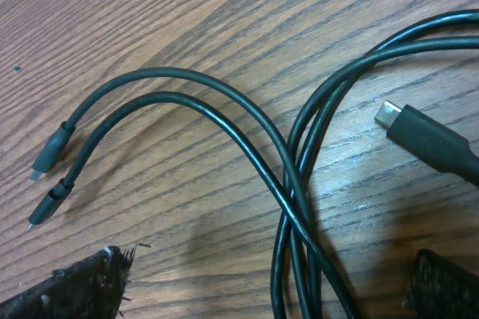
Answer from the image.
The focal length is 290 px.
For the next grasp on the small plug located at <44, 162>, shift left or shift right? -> left
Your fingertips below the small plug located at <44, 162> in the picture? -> yes
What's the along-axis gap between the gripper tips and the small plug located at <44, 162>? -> 6.4 cm
